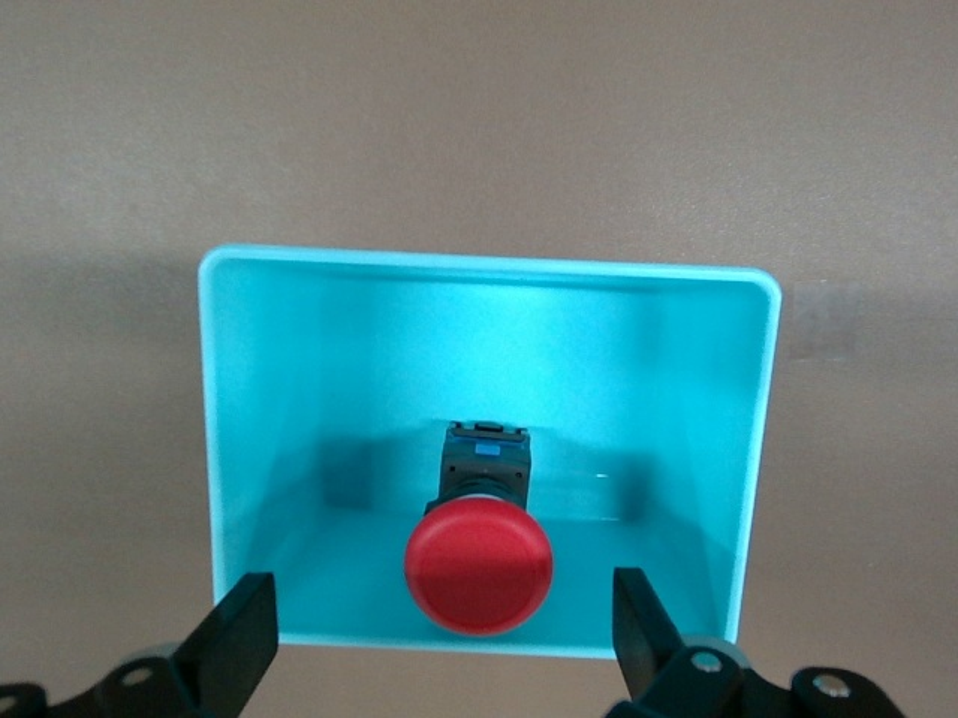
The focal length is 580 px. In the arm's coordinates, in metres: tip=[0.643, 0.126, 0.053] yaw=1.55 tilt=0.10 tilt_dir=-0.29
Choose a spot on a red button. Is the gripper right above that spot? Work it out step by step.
Red button: pixel (479, 569)
Where the gripper would land: (447, 584)
Error right in the image: about 0.010 m
Error up in the image: about 0.008 m
Image right, in the arm's axes = (cos(yaw), sin(yaw)) = (cos(1.55), sin(1.55)) = (0.021, 1.000)
Image up, in the arm's axes = (-sin(yaw), cos(yaw)) = (-1.000, 0.021)
Move = error right * image right + error up * image up = 0.010 * (0.021, 1.000) + 0.008 * (-1.000, 0.021) = (-0.008, 0.010) m
Goal = tip + move = (0.643, 0.126) + (-0.008, 0.010) = (0.635, 0.136) m
Distance to move = sqrt((-0.008)^2 + 0.010^2) = 0.013 m
Lined up (within 0.02 m)? 0.013 < 0.02, so yes
